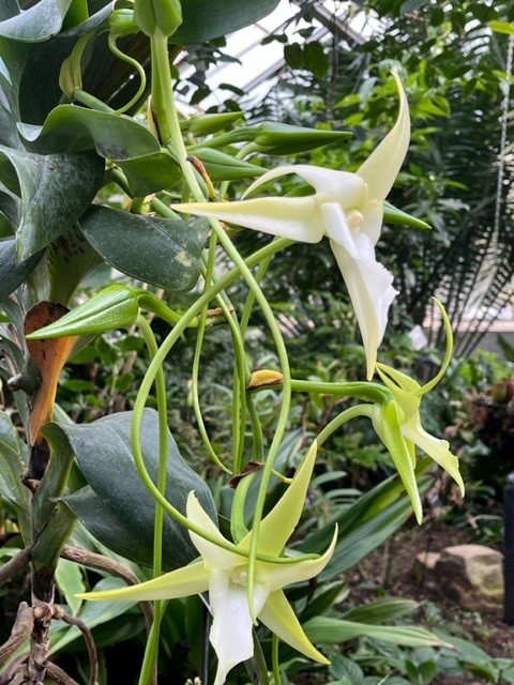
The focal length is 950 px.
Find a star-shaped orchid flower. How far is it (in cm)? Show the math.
Pixel: (336, 222)
Edges: (298, 166), (386, 324)
Span in pixels = √((386 - 298)² + (324 - 166)²) = 181 px
True span ≈ 9.0 cm
Distance from the camera = focal length × true span / span in pixels = 950 × 9.0 / 181 = 47.2 cm
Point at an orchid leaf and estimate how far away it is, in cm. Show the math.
Pixel: (107, 143)
Edges: (19, 126), (180, 173)
Span in pixels = √((180 - 19)² + (173 - 126)²) = 168 px
True span ≈ 9.1 cm
Distance from the camera = focal length × true span / span in pixels = 950 × 9.1 / 168 = 51.5 cm
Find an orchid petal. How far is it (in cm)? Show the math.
Pixel: (267, 215)
Edges: (174, 204), (321, 222)
Span in pixels = √((321 - 174)² + (222 - 204)²) = 148 px
True span ≈ 7.3 cm
Distance from the camera = focal length × true span / span in pixels = 950 × 7.3 / 148 = 46.9 cm
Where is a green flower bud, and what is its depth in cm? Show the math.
Pixel: (96, 314)
Edges: (27, 338), (140, 292)
Span in pixels = √((140 - 27)² + (338 - 292)²) = 122 px
True span ≈ 6.0 cm
Distance from the camera = focal length × true span / span in pixels = 950 × 6.0 / 122 = 46.7 cm
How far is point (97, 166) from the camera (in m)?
0.55
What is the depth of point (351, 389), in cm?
51.1
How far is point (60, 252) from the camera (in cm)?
59.6
